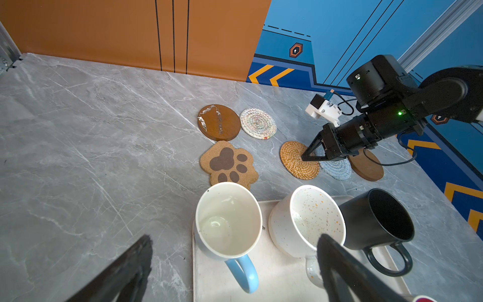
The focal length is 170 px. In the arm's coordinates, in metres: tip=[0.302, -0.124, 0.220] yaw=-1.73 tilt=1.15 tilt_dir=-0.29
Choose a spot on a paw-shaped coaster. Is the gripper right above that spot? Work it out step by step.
Paw-shaped coaster: at (225, 161)
Going straight down, the gripper lands at: (196, 274)
Offset right in the image ~ 0.037 m
Offset up in the image ~ 0.186 m
Image right, in the arm's axes = (cos(yaw), sin(yaw)) = (cos(-1.73), sin(-1.73)) = (-0.159, -0.987)
Image up, in the arm's axes = (-sin(yaw), cos(yaw)) = (0.987, -0.159)
Move = offset right * image right + offset up * image up = 0.037 * (-0.159, -0.987) + 0.186 * (0.987, -0.159) = (0.178, -0.066) m
Target = tip + move = (0.302, -0.124) + (0.178, -0.066) = (0.480, -0.190) m
Length of the move = sqrt(0.178**2 + (-0.066)**2) = 0.190 m
Lined up (within 0.02 m)? 0.190 >= 0.02, so no
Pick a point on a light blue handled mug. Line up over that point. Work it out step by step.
Light blue handled mug: at (227, 225)
Going straight down, the gripper lands at: (196, 274)
Offset right in the image ~ 0.044 m
Offset up in the image ~ 0.065 m
Image right, in the arm's axes = (cos(yaw), sin(yaw)) = (cos(-1.73), sin(-1.73)) = (-0.159, -0.987)
Image up, in the arm's axes = (-sin(yaw), cos(yaw)) = (0.987, -0.159)
Move = offset right * image right + offset up * image up = 0.044 * (-0.159, -0.987) + 0.065 * (0.987, -0.159) = (0.057, -0.054) m
Target = tip + move = (0.302, -0.124) + (0.057, -0.054) = (0.359, -0.178) m
Length of the move = sqrt(0.057**2 + (-0.054)**2) = 0.079 m
Lined up to begin with (within 0.02 m)? 0.079 >= 0.02, so no
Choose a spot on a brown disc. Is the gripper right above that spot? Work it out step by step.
Brown disc: at (218, 121)
Going straight down, the gripper lands at: (196, 274)
Offset right in the image ~ 0.016 m
Offset up in the image ~ 0.292 m
Image right, in the arm's axes = (cos(yaw), sin(yaw)) = (cos(-1.73), sin(-1.73)) = (-0.159, -0.987)
Image up, in the arm's axes = (-sin(yaw), cos(yaw)) = (0.987, -0.159)
Move = offset right * image right + offset up * image up = 0.016 * (-0.159, -0.987) + 0.292 * (0.987, -0.159) = (0.286, -0.062) m
Target = tip + move = (0.302, -0.124) + (0.286, -0.062) = (0.588, -0.186) m
Length of the move = sqrt(0.286**2 + (-0.062)**2) = 0.293 m
Lined up (within 0.02 m)? 0.293 >= 0.02, so no
